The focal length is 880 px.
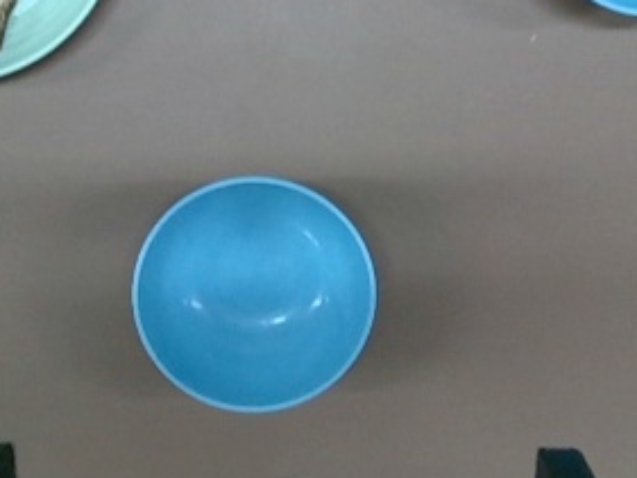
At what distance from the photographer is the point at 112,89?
0.514 metres

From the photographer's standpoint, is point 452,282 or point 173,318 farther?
point 452,282

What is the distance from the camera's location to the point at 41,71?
0.510 meters

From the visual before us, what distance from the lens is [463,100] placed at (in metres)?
0.526

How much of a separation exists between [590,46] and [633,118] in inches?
2.09

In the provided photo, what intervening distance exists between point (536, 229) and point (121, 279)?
256 mm

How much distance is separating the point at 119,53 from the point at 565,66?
0.268 meters

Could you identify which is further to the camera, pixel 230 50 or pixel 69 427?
pixel 69 427

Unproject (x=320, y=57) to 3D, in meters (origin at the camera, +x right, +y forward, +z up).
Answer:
(0.001, 0.516, 0.109)

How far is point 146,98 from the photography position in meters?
0.517

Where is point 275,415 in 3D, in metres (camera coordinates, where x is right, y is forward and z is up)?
(-0.027, 0.565, -0.108)

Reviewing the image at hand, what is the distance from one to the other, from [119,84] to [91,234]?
92mm

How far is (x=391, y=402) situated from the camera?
56.6 centimetres

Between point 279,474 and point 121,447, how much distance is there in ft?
0.329

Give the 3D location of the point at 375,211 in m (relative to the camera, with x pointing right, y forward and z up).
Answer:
(0.035, 0.539, 0.018)

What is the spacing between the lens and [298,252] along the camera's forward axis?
52.9 centimetres

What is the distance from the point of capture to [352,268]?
0.507m

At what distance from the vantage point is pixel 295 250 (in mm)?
528

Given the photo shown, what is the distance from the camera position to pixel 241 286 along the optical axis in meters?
0.535

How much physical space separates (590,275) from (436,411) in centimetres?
12.9
